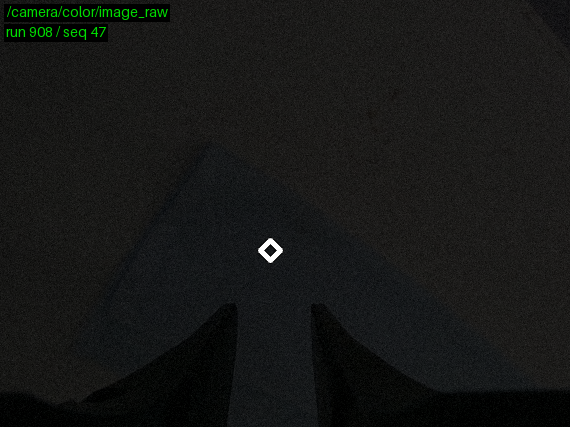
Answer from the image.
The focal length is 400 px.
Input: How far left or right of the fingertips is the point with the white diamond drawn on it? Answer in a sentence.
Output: It's 12 millimetres to the left.
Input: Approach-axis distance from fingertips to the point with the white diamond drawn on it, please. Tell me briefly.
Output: 123 millimetres more.
